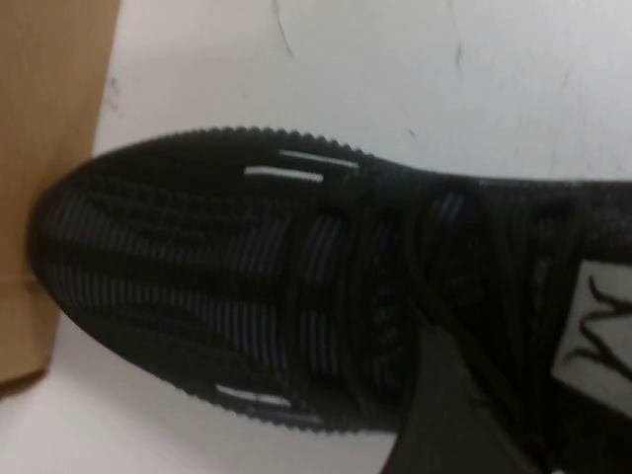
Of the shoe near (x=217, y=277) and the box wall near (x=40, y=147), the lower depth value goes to the shoe.
